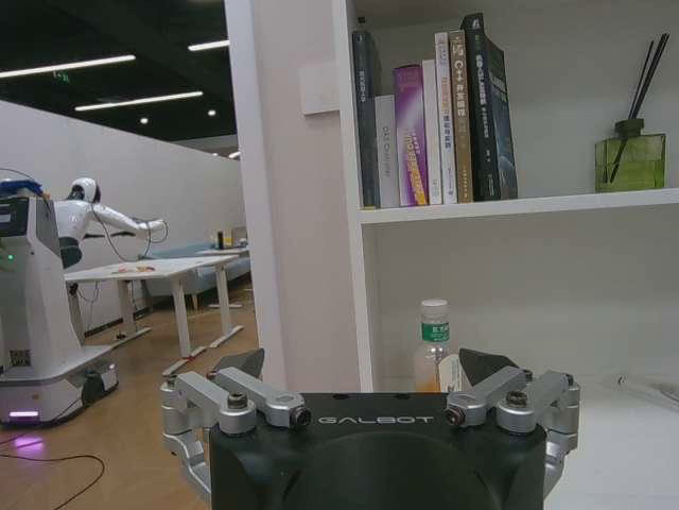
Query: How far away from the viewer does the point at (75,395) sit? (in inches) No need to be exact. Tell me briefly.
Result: From the viewpoint of this photo, the point at (75,395) is 97 in away.
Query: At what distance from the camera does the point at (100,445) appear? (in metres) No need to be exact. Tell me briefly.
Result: The point at (100,445) is at a depth of 2.12 m.
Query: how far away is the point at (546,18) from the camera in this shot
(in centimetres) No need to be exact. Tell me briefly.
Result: The point at (546,18) has a depth from the camera of 71 cm.
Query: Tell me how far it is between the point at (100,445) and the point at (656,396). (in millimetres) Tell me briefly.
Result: The real-world distance between the point at (100,445) and the point at (656,396) is approximately 2381 mm.
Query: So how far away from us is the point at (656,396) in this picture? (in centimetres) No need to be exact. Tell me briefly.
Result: The range from the camera to the point at (656,396) is 68 cm.
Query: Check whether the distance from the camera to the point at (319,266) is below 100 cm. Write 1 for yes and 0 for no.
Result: 1
